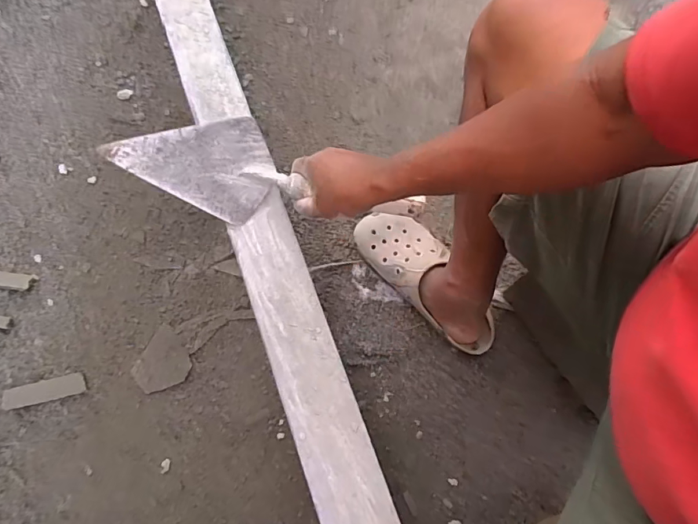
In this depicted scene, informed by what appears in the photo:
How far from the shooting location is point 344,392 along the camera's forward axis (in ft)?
1.64

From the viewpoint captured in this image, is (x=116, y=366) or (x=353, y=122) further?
(x=353, y=122)

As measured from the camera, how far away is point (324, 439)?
481mm

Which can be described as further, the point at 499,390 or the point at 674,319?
the point at 499,390

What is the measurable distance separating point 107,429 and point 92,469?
5.7cm

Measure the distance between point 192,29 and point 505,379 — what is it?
28.87 inches

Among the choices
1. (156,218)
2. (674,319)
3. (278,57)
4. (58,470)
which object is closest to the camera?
(674,319)

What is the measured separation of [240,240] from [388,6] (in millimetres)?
630

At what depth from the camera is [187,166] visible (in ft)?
1.75

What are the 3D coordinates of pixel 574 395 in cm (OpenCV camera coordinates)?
(35.6, 21.0, 69.1)

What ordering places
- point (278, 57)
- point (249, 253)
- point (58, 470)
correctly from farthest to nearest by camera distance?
point (278, 57), point (58, 470), point (249, 253)

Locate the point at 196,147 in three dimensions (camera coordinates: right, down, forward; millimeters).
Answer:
(-179, -134, 531)

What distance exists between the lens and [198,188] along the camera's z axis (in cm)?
54.5

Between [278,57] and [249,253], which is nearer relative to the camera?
[249,253]

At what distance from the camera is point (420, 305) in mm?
696

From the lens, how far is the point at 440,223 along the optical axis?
30.61 inches

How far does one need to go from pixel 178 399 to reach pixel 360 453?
350 mm

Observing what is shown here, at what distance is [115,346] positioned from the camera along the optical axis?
0.71m

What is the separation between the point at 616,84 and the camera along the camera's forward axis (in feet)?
0.97

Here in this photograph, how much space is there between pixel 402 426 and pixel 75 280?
0.58m

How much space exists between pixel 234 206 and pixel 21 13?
2.548ft

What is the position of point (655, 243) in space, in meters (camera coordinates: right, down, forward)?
(0.287, -0.018, 0.407)

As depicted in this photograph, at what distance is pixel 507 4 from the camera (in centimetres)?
41.3
